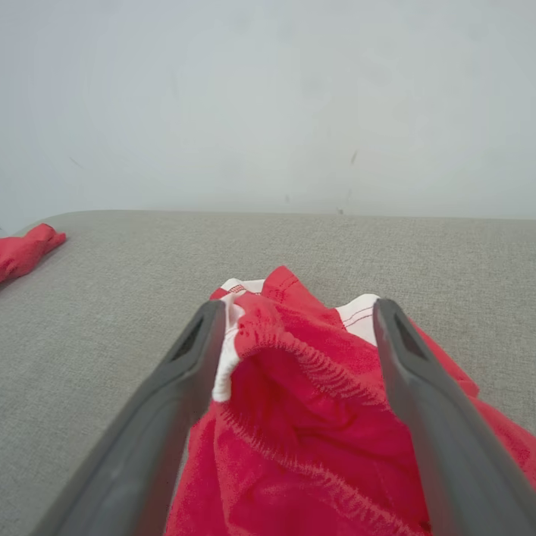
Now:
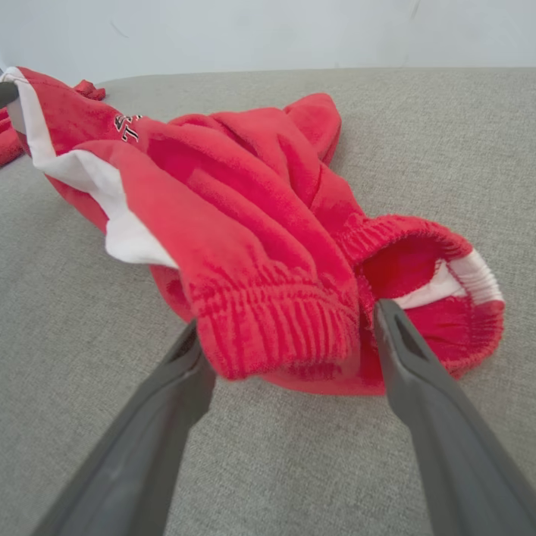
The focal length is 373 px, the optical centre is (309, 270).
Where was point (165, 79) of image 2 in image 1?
[128, 221]
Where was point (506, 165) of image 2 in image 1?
[461, 343]
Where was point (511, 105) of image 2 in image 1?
[454, 272]
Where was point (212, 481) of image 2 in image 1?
out of view
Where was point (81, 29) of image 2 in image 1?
[34, 156]
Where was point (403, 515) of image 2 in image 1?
out of view
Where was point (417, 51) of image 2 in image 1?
[360, 188]
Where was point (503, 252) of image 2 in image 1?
hidden
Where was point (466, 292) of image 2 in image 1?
hidden
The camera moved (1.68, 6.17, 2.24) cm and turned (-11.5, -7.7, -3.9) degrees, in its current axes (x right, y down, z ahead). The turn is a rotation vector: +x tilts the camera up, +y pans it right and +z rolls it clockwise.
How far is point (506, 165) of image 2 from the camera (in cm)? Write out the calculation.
Same point in image 1: (461, 343)
Lens distortion: small
Without the rotation = (461, 343) rotated by (11.5, 7.7, 3.9) degrees = (516, 282)
Parallax in y = 282 - 165 = 117 px
Pixels from centre = 282 - 270 = 12 px
Depth = (focal length · move down - pixels from centre · move ahead) / parallax = (373 · 6.17 - 12 · 2.24) / 117 = (2301.41 - 26.88) / 117 = 2274.53 / 117 = 19.4 cm
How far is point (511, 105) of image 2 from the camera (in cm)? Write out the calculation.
Same point in image 1: (454, 272)
Lens distortion: small
Without the rotation = (454, 272) rotated by (11.5, 7.7, 3.9) degrees = (521, 206)
Parallax in y = 206 - 105 = 101 px
Pixels from centre = 206 - 270 = -64 px
Depth = (focal length · move down - pixels from centre · move ahead) / parallax = (373 · 6.17 - (-64) · 2.24) / 101 = (2301.41 - (-143.36)) / 101 = 2444.77 / 101 = 24.2 cm
